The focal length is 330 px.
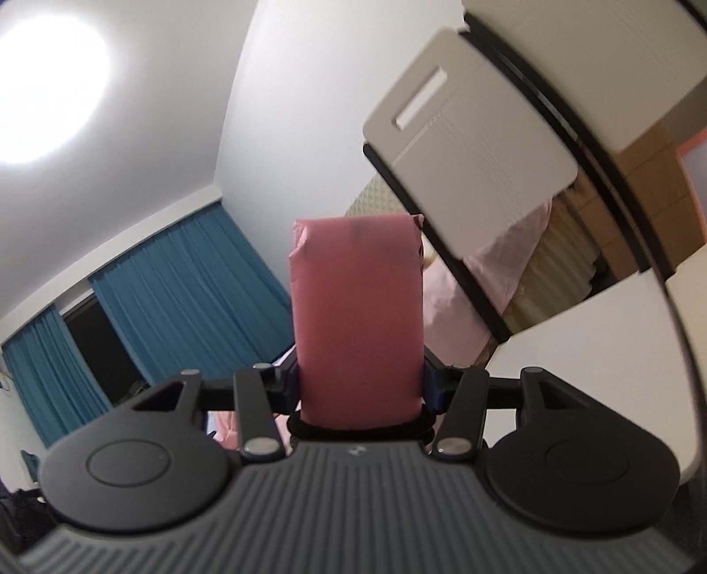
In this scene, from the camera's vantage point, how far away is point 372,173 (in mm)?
1876

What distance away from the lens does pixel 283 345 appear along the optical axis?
3286 mm

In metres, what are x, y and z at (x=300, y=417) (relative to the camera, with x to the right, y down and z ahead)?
(-0.020, 0.050, 0.105)

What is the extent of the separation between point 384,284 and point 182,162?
3.518 m

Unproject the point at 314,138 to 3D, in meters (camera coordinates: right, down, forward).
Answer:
(-0.304, -0.917, 2.070)

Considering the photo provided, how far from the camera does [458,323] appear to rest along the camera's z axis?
62.3 cm

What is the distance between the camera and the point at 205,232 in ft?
11.306

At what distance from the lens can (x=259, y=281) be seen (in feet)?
11.377

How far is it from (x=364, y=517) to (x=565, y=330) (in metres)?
0.532

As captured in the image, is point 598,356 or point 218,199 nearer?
point 598,356

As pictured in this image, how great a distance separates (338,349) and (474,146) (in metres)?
0.520

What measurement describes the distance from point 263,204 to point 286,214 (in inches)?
15.15

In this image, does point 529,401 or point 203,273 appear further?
point 203,273

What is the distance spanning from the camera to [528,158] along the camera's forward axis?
458mm

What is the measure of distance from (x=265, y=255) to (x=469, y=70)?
3.243 m

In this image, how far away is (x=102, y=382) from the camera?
8.111ft

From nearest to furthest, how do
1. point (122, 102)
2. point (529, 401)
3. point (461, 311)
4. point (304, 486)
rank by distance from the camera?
1. point (304, 486)
2. point (529, 401)
3. point (461, 311)
4. point (122, 102)

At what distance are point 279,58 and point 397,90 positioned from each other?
1.857 meters

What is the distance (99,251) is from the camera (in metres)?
2.802

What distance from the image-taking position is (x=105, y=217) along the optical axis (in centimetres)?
258.6

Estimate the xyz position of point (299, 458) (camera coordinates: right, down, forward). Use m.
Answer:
(-0.011, 0.034, 0.053)

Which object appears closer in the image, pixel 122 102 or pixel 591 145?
pixel 591 145

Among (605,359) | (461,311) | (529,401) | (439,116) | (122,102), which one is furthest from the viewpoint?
(122,102)
